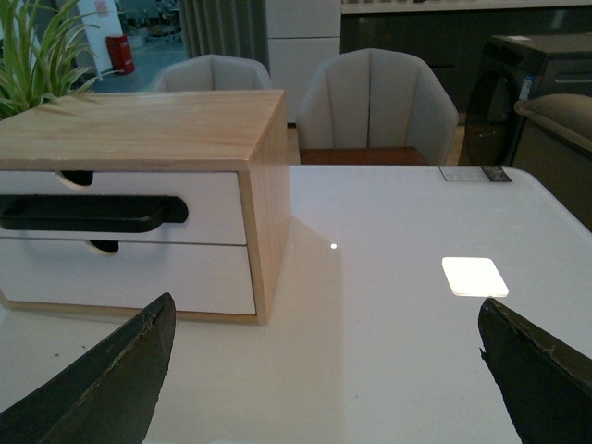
Should you shift left or right to be lined up with the drawer at x=207, y=200?
=> That's left.
The drawer at x=207, y=200: still ahead of the fingertips after they advance 400 mm in the direction they face?
=> nope
